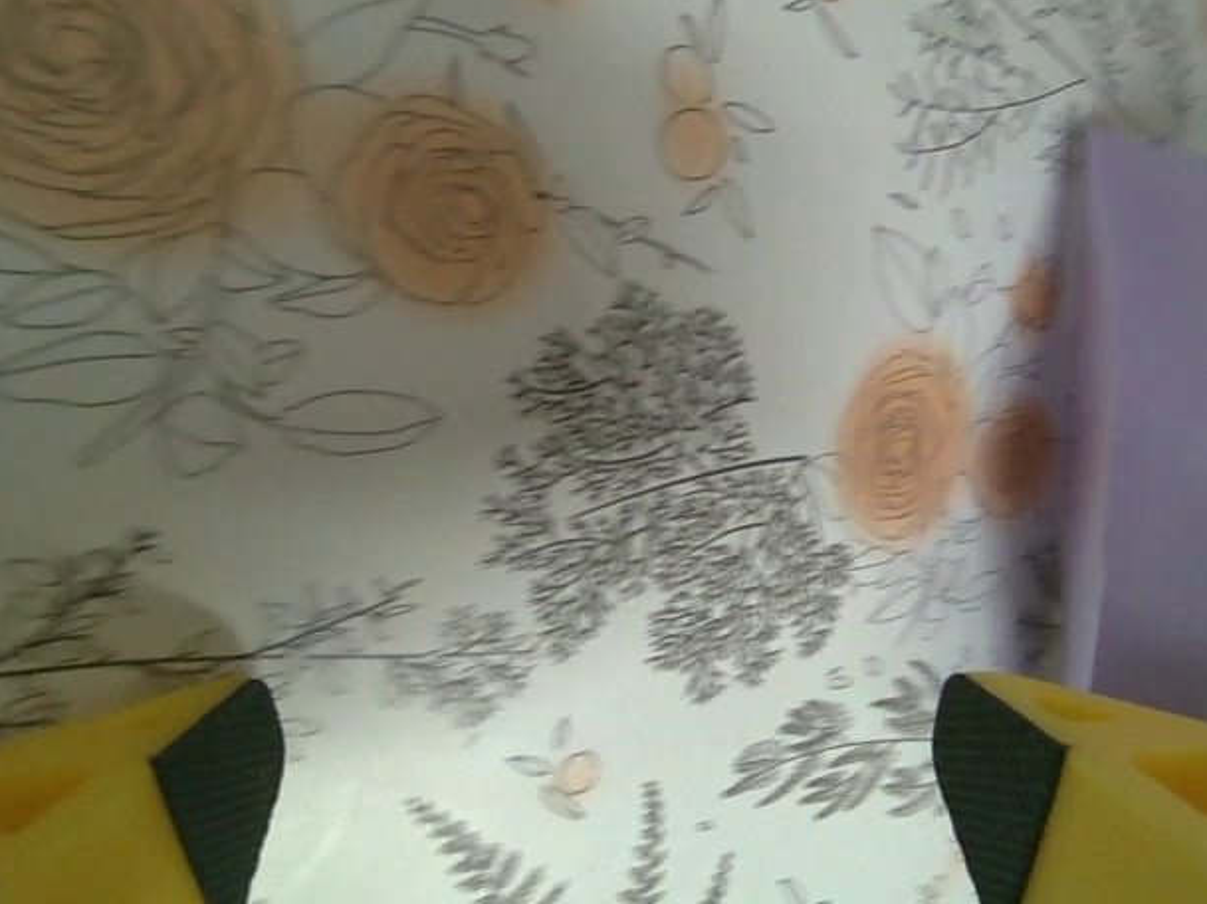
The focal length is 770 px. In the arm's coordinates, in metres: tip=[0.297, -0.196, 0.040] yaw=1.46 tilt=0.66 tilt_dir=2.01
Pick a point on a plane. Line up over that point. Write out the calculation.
Plane: pixel (1140, 409)
Going straight down, the gripper lands at: (509, 643)
Offset right in the image ≈ 0.171 m
Offset up in the image ≈ 0.024 m
Image right, in the arm's axes = (cos(yaw), sin(yaw)) = (cos(1.46), sin(1.46)) = (0.111, 0.994)
Image up, in the arm's axes = (-sin(yaw), cos(yaw)) = (-0.994, 0.111)
Move = offset right * image right + offset up * image up = 0.171 * (0.111, 0.994) + 0.024 * (-0.994, 0.111) = (-0.005, 0.173) m
Target = tip + move = (0.297, -0.196) + (-0.005, 0.173) = (0.292, -0.023) m
Distance to move = sqrt((-0.005)^2 + 0.173^2) = 0.173 m
Lined up already (within 0.02 m)? 0.173 >= 0.02, so no
